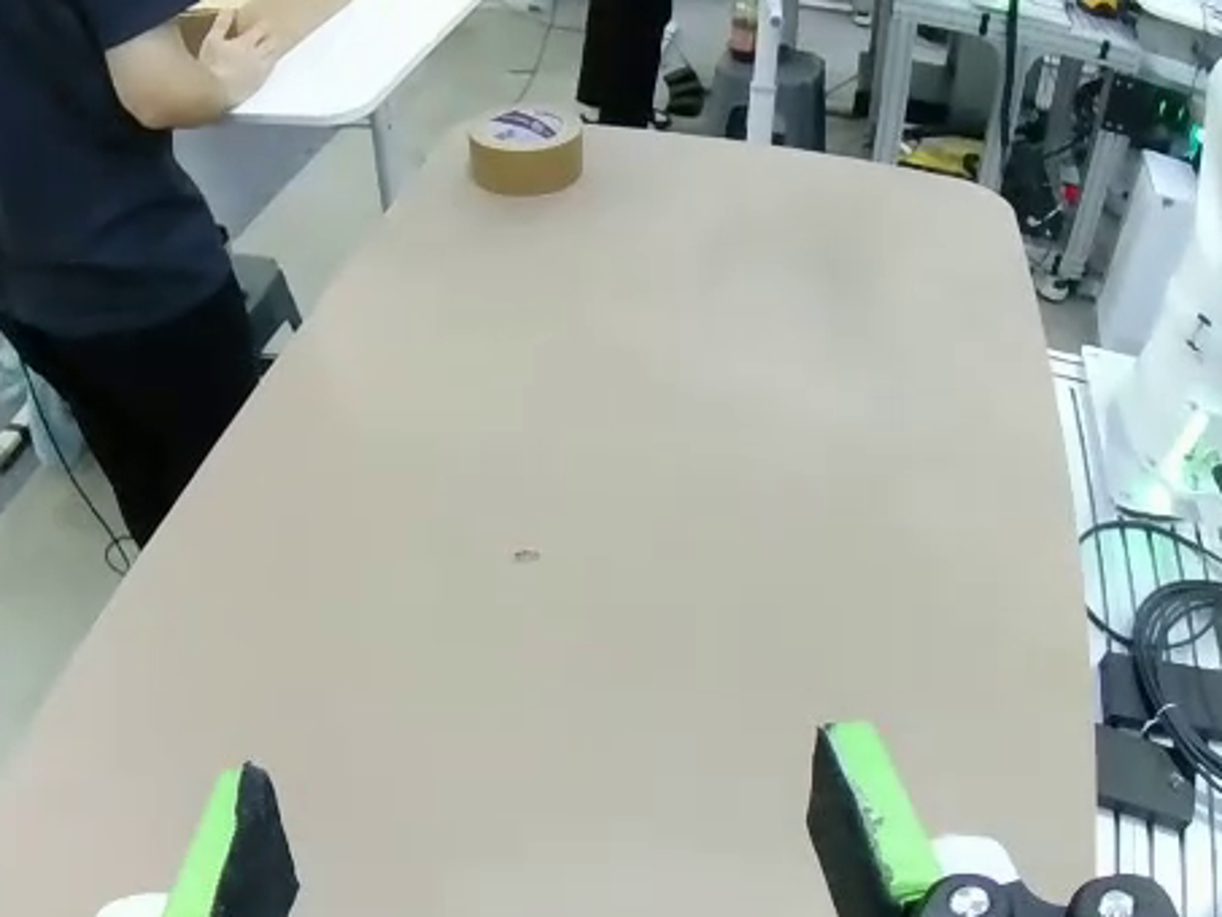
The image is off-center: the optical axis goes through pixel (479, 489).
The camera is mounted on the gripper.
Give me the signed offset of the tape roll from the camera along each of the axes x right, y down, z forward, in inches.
(2.0, -12.0, 33.9)
